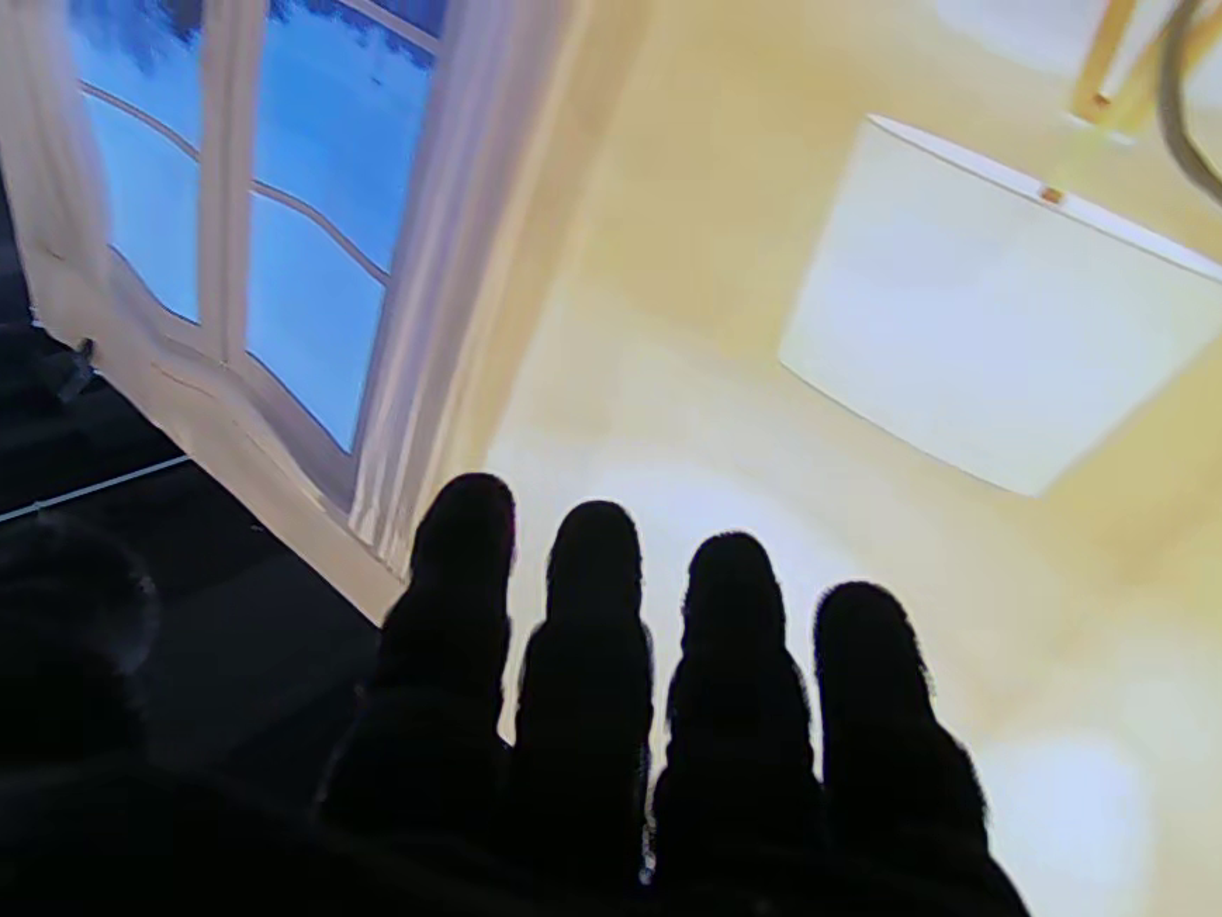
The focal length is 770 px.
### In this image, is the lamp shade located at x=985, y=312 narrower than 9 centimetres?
no

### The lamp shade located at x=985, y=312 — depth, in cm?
48.5

